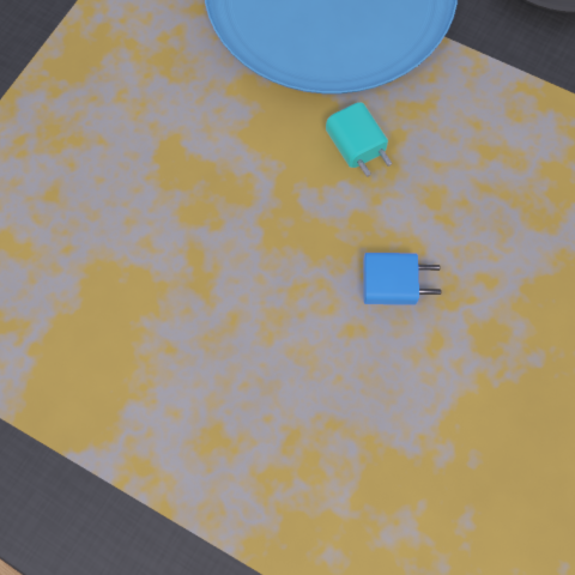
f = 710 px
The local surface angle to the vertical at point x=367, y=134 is 90°.
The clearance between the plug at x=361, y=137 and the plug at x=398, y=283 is 64 mm.
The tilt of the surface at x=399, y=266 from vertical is 90°.
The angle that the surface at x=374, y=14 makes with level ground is 0°.
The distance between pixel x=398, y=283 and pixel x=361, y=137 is 120 mm.
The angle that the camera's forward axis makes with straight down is 18°.
